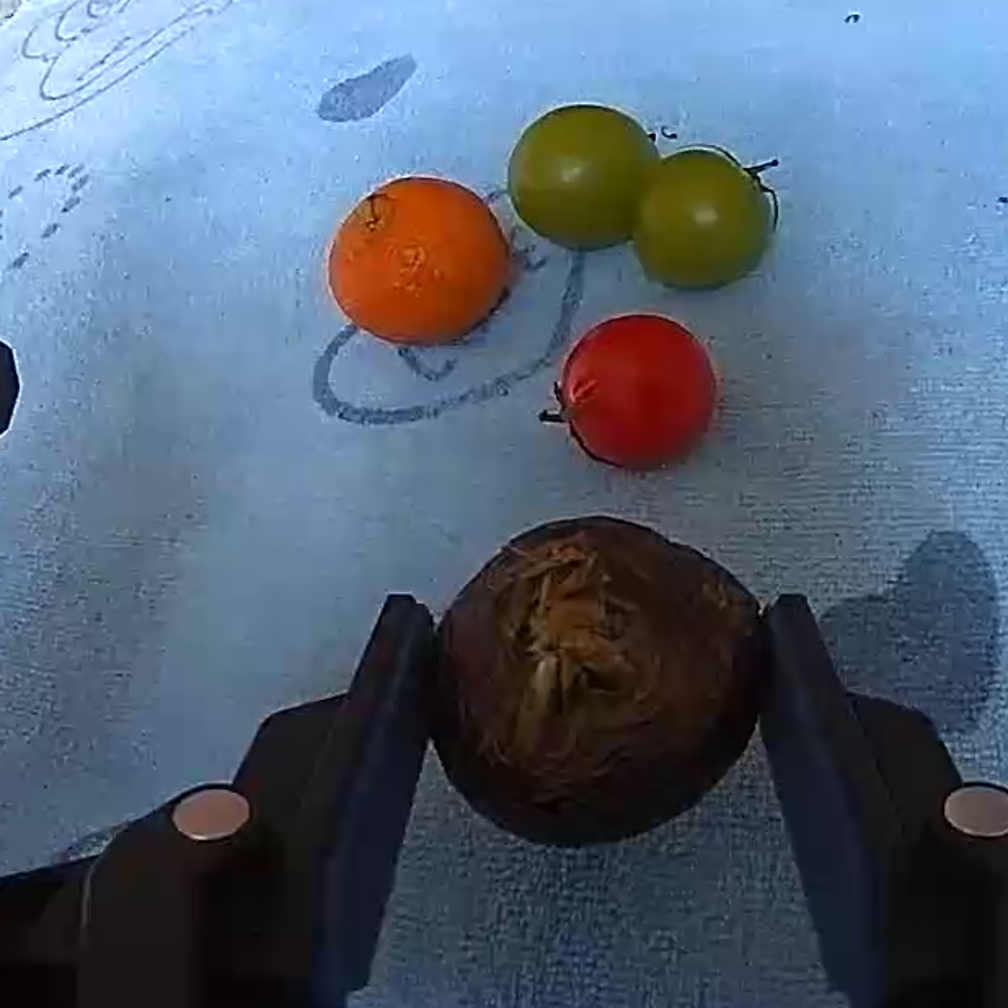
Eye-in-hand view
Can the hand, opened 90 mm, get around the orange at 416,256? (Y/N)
Y

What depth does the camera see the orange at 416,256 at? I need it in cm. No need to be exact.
From the viewpoint of this photo, the orange at 416,256 is 21 cm away.

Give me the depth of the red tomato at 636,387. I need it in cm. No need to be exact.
Looking through the camera, the red tomato at 636,387 is about 18 cm away.

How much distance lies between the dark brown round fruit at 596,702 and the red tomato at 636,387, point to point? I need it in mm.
The real-world distance between the dark brown round fruit at 596,702 and the red tomato at 636,387 is approximately 82 mm.

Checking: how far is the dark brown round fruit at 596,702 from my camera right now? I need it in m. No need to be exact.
Along the camera's viewing axis, the dark brown round fruit at 596,702 is 0.10 m out.

